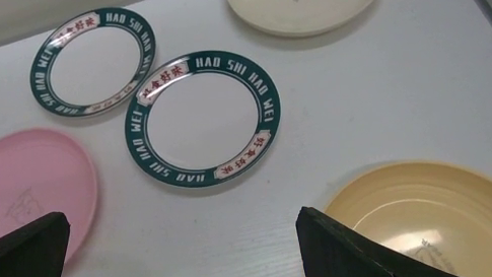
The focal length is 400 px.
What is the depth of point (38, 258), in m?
0.121
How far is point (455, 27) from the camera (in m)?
0.447
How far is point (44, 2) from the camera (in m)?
0.583
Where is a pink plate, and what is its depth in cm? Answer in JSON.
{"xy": [19, 193], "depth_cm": 48.0}
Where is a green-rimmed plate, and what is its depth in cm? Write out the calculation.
Pixel: (202, 120)
Edges: (131, 155), (273, 84)
Size in the image = √((273 - 131)² + (155 - 84)²) = 159 px
True size ≈ 17.8 cm
Depth = focal length · true size / size in the image = 400 · 17.8 / 159 = 44.8 cm
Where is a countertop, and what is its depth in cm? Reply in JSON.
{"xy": [204, 256], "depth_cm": 40.4}
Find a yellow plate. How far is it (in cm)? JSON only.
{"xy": [432, 225], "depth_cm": 36.3}
